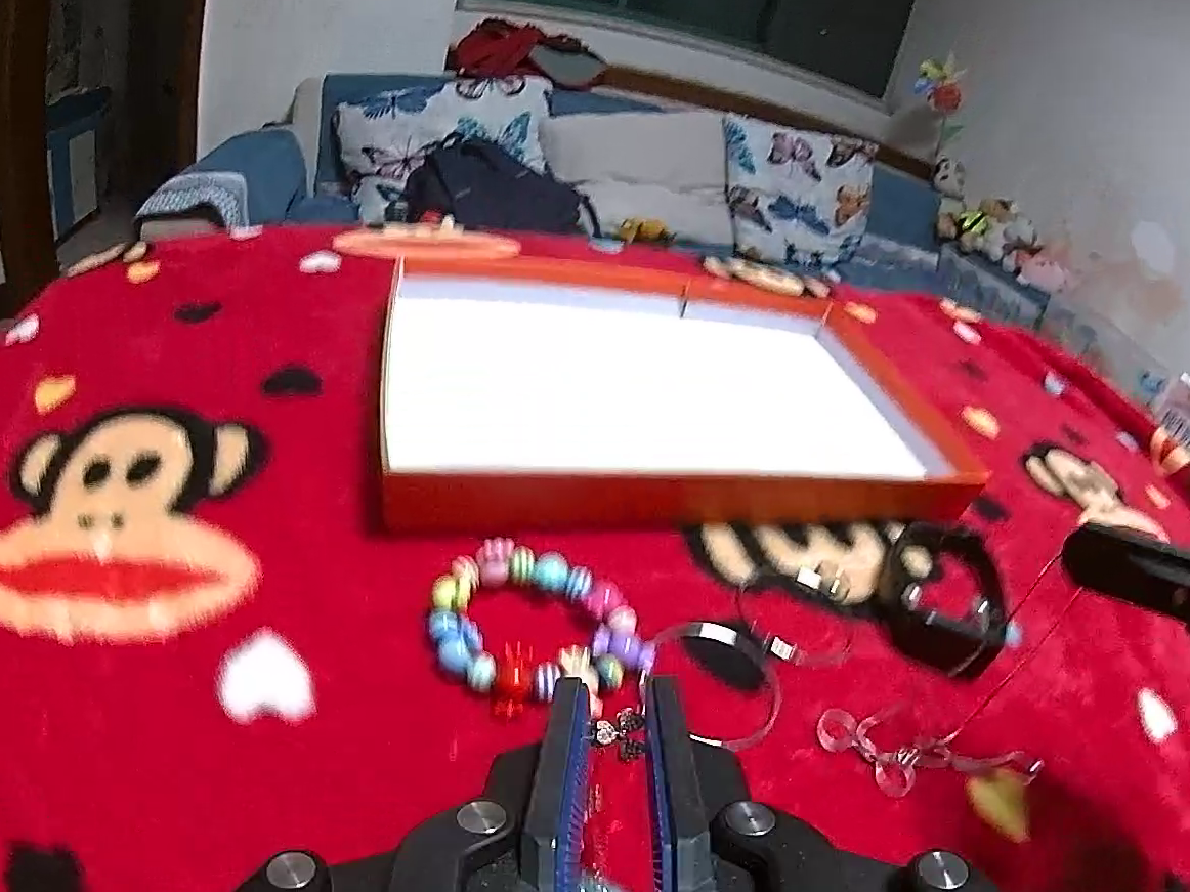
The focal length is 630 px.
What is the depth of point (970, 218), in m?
1.91
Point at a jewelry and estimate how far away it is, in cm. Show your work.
Position in the image: (618, 648)
Edge pixels: (457, 558), (599, 694)
Apparent size = √((599 - 457)² + (694 - 558)²) = 197 px
Actual size ≈ 6.3 cm
Depth = focal length · actual size / apparent size = 630 · 6.3 / 197 = 20.1 cm
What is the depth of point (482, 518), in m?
0.22
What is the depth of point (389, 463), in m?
0.20
